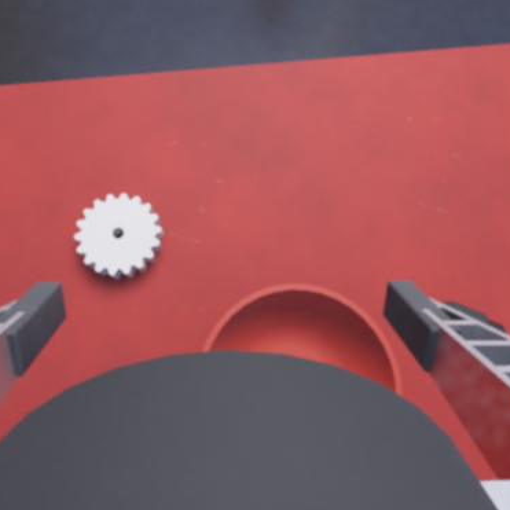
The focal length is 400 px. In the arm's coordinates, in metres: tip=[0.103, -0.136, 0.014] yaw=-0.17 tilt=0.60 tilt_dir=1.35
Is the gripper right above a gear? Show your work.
Gear: at (114, 224)
Where the gripper would land if it went straight down: (221, 319)
Error right in the image: about -0.061 m
Error up in the image: about 0.055 m
Image right, in the arm's axes = (cos(yaw), sin(yaw)) = (cos(-0.17), sin(-0.17)) = (0.986, -0.169)
Image up, in the arm's axes = (-sin(yaw), cos(yaw)) = (0.169, 0.986)
Move = error right * image right + error up * image up = -0.061 * (0.986, -0.169) + 0.055 * (0.169, 0.986) = (-0.051, 0.065) m
New position = tip + move = (0.103, -0.136) + (-0.051, 0.065) = (0.052, -0.071) m
Distance to move = sqrt((-0.051)^2 + 0.065^2) = 0.083 m
Lined up (within 0.02 m)? 0.083 >= 0.02, so no
